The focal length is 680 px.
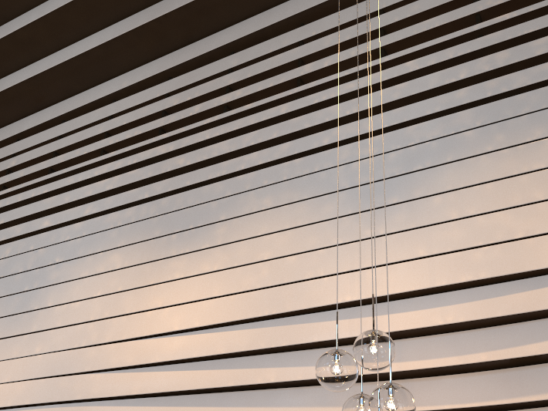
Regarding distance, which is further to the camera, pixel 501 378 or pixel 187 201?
pixel 187 201

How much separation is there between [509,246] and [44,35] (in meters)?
4.23

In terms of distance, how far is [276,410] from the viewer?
11.8 ft

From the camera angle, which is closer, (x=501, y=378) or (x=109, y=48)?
(x=501, y=378)

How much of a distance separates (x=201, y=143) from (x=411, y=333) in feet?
7.05

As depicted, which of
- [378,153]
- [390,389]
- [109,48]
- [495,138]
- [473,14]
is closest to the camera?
[390,389]

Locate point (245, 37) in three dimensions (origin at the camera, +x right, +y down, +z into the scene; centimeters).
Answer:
(-22, -125, 522)

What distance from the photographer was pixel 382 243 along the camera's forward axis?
3.65 metres

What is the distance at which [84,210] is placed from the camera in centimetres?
506

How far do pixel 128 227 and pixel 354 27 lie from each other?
205 centimetres

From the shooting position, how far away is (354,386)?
3519 mm

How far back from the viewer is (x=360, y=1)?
16.1 feet

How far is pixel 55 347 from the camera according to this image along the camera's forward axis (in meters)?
4.46

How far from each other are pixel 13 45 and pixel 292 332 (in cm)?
380

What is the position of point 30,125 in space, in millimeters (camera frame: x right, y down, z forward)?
(-2239, -739, 6213)

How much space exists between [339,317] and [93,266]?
6.40 ft

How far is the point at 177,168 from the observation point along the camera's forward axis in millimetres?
4785

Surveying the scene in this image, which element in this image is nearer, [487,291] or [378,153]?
[487,291]

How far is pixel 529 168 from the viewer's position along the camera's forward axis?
11.4ft

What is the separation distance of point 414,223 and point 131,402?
197cm

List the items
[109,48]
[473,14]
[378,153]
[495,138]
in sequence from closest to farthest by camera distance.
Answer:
[495,138] → [378,153] → [473,14] → [109,48]

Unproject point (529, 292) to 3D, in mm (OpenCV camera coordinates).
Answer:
(1169, 404, 3191)

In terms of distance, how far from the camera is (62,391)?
4221 mm
